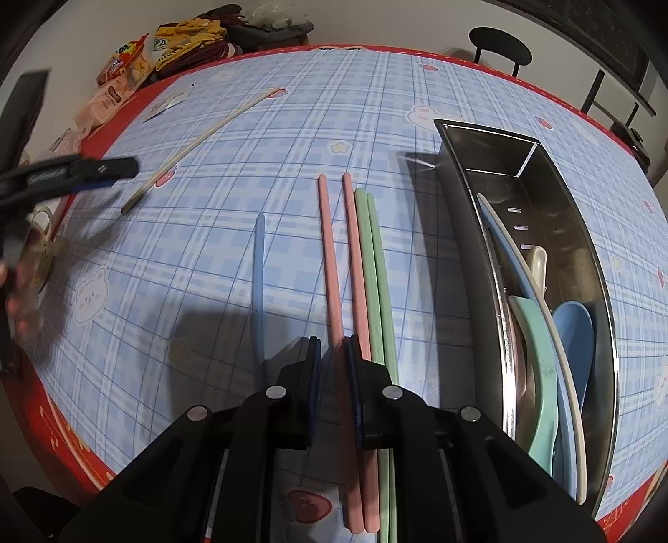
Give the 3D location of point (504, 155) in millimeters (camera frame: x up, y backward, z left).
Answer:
(97, -153, -137)

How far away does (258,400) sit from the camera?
0.073 metres

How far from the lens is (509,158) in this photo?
154 millimetres

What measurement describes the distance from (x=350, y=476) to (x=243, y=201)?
18.9 centimetres

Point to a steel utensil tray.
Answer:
(585, 233)

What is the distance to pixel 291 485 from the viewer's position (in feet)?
0.336

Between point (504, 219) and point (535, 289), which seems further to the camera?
point (504, 219)

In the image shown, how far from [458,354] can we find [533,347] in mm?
43

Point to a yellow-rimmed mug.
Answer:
(42,247)

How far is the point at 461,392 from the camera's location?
11.5 centimetres

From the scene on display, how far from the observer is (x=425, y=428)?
0.201ft

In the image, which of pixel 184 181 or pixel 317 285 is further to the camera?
pixel 184 181

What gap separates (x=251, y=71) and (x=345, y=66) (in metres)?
0.151

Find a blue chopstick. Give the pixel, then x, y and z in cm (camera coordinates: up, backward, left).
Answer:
(259,267), at (0.6, -15.3, 4.5)

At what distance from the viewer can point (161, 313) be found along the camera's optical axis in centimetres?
14.7

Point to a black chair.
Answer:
(499, 45)

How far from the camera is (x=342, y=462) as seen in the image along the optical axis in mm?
107

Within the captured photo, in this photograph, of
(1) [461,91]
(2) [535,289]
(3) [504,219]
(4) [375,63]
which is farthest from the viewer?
(4) [375,63]

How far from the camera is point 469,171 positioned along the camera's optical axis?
0.171m

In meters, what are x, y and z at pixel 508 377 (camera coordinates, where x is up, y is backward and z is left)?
(-0.040, -0.080, -0.071)

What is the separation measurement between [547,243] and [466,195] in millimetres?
96
